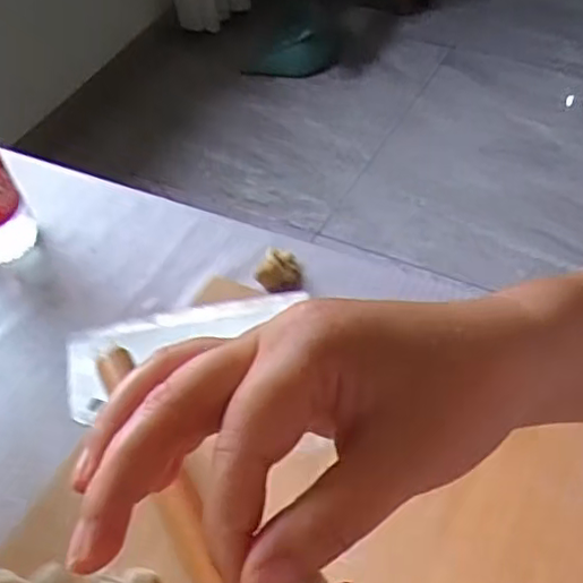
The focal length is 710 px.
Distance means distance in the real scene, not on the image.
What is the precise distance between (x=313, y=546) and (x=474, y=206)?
64.16 inches

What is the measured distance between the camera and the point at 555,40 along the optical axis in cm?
242.2

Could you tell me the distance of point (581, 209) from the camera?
5.675ft

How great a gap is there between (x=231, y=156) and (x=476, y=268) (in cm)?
73.0

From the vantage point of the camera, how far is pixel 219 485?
0.179 metres

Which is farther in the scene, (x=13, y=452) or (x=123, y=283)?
(x=123, y=283)

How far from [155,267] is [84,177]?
14.8 centimetres

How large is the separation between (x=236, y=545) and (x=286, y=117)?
1.950m

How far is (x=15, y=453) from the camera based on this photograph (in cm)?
48.5

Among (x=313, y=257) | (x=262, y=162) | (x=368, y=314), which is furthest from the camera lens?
(x=262, y=162)

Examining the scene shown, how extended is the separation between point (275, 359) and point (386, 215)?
1.521 m

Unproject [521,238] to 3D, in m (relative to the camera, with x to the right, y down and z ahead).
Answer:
(0.534, -0.122, 1.663)

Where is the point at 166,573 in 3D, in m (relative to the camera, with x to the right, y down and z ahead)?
(-0.070, 0.158, 0.387)

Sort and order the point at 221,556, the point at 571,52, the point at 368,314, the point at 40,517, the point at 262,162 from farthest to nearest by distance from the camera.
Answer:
the point at 571,52 > the point at 262,162 > the point at 40,517 > the point at 368,314 > the point at 221,556

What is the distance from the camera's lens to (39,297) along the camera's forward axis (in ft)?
1.896

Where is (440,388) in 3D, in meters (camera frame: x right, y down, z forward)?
(0.042, 0.027, 0.195)

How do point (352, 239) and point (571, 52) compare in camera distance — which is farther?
point (571, 52)

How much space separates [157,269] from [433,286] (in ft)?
3.550

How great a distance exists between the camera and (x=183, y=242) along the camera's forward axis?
1.955 feet

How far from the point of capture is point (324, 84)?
221.2cm

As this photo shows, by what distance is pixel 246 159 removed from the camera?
6.274 feet

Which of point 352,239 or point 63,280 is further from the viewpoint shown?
point 352,239

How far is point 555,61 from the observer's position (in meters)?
2.289
